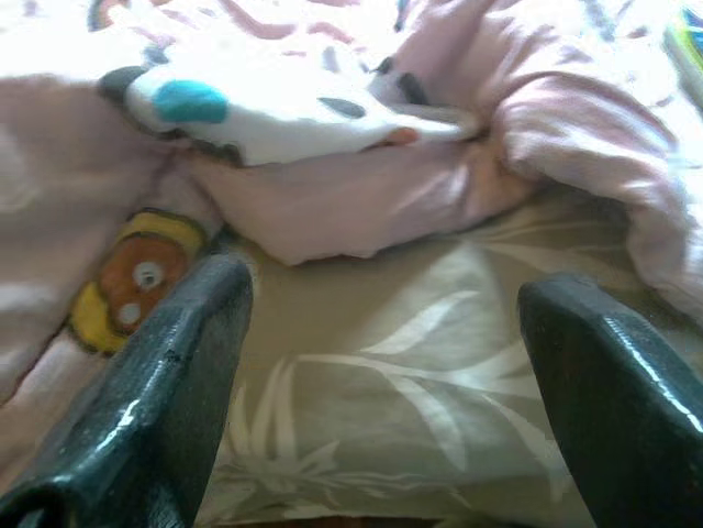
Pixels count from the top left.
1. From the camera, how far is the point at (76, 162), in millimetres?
188 mm
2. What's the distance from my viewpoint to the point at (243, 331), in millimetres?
97 mm
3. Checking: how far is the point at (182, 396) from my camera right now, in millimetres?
62 mm
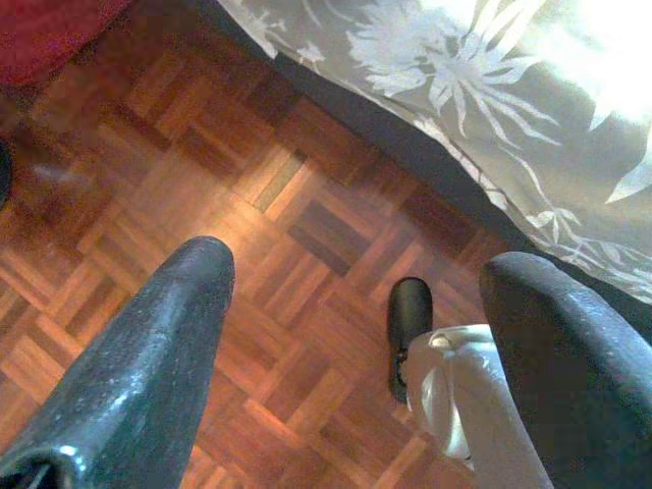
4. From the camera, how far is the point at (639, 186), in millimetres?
305 mm
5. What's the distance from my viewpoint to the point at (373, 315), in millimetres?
679 mm
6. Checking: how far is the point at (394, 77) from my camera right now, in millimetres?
385 mm
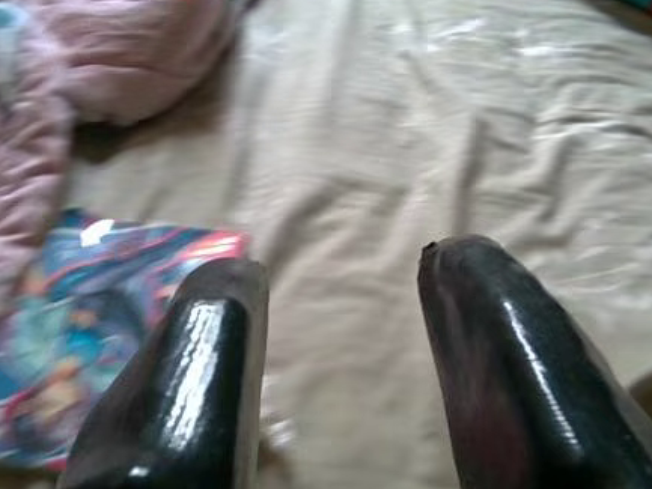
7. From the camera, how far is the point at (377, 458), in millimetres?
384 mm
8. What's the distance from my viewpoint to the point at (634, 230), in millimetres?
552 mm
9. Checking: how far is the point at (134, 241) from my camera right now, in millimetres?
496 mm
